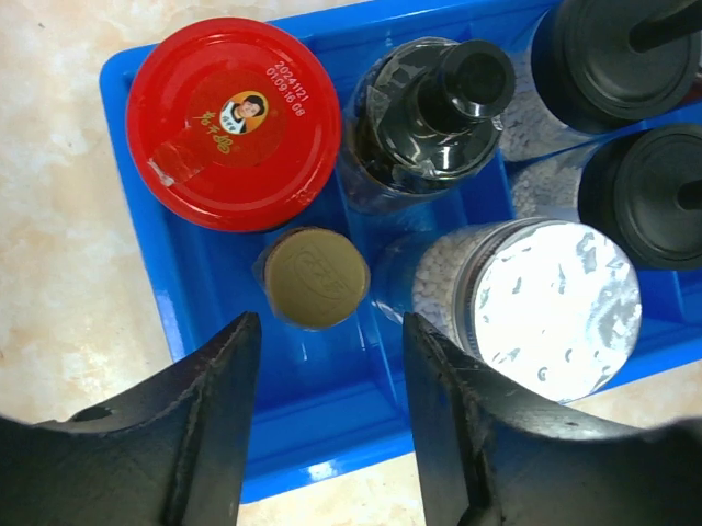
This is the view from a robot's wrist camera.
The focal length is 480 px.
How far away from the viewer does pixel (119, 284) sit? [cm] Reply in plain English.
The camera is 27.2cm from pixel (119, 284).

Give me the depth of pixel (320, 83). [cm] Reply in plain English.
I'd say 14.6cm.

Tell me the distance from the camera to pixel (471, 242). [cm] Reply in plain English.
It's 16.4cm away.

is the camera less than 20cm away from pixel (353, 473)
(Y/N)
N

What's the z-distance of pixel (174, 226) from the camera? [cm] Reply in plain English.
It's roughly 20.5cm from the lens.

Which is at a greater distance from the camera, pixel (262, 184) or pixel (562, 172)? Reply in plain English.
Pixel (562, 172) is further away.

